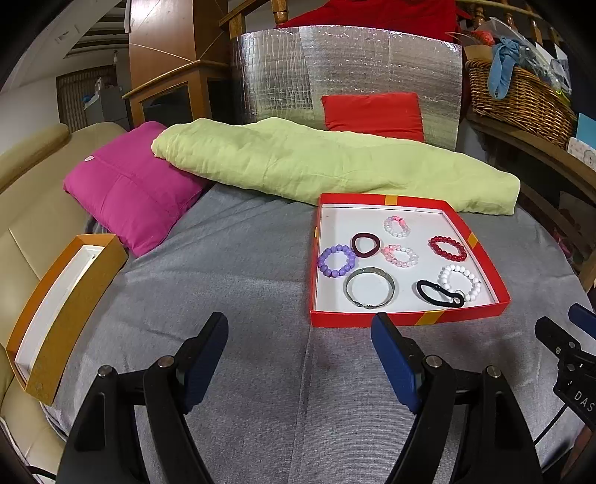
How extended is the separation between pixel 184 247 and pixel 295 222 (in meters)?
0.203

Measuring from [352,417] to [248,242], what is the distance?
294 mm

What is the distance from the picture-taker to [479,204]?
38.7 cm

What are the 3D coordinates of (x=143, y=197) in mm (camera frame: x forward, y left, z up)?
(391, 324, 121)

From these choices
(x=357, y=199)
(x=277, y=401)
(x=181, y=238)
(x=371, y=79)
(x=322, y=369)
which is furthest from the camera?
(x=371, y=79)

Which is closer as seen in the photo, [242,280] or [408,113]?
[242,280]

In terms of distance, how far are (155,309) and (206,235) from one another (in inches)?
6.48

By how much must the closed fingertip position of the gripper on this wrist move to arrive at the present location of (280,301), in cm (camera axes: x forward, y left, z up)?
(14.6, 2.0, -2.2)

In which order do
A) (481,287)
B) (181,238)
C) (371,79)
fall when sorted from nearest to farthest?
(481,287) → (181,238) → (371,79)

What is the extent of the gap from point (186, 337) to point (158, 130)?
1.982 feet

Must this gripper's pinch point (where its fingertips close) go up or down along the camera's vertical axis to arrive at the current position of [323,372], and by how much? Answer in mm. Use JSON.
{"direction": "down", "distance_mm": 80}

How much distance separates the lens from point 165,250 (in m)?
0.362

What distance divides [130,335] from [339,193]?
1.421 feet

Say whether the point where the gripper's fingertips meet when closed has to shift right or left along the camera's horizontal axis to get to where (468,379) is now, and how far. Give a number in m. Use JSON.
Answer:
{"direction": "right", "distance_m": 0.065}

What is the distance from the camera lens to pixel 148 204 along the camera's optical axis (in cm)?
39.4

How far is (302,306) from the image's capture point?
269 mm

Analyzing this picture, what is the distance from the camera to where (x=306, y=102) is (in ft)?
2.735

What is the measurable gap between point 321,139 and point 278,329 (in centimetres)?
45.7

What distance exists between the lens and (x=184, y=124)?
0.437 meters

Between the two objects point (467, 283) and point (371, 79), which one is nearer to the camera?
point (467, 283)

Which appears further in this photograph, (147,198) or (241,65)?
(241,65)

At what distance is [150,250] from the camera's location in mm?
373

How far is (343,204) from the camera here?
428 millimetres

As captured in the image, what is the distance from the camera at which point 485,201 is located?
37.8 centimetres

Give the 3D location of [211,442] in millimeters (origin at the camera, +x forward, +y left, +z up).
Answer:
(148, 80, -175)

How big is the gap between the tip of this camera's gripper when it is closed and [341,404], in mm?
118

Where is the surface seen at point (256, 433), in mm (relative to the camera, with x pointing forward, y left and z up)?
(157, 37, -161)
